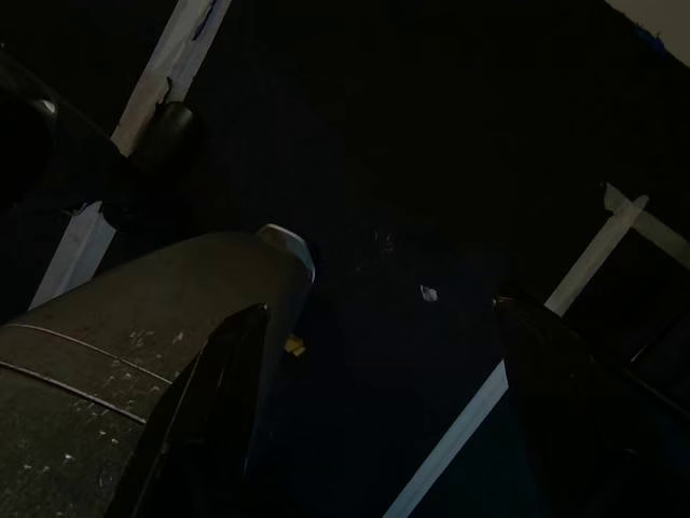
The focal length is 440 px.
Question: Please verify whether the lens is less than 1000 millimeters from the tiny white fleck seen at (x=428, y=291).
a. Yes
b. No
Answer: a.

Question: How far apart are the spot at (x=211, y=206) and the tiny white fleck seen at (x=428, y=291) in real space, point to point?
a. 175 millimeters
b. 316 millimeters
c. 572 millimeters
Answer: b.

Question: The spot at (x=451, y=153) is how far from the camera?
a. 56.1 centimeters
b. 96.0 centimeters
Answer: a.

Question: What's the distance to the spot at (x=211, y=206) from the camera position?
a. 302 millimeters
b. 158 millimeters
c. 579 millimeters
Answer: c.

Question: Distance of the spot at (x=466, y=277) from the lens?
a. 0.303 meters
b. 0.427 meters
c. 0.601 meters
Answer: c.

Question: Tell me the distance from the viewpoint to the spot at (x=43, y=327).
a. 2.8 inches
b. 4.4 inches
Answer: b.

